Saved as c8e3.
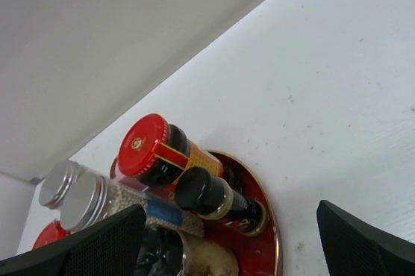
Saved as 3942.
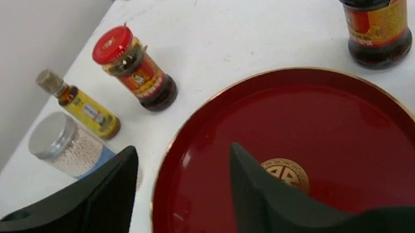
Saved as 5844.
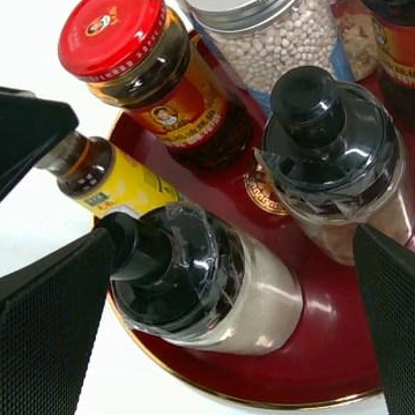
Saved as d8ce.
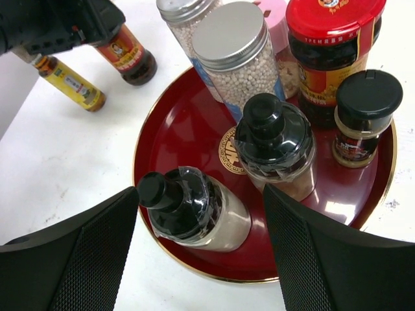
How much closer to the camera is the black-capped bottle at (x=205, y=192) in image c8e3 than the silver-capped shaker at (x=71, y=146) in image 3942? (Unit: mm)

127 mm

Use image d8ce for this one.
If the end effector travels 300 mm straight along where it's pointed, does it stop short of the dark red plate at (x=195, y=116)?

no

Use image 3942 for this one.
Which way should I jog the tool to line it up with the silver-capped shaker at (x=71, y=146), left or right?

left

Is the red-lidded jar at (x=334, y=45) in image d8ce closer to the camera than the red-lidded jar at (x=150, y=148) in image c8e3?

yes

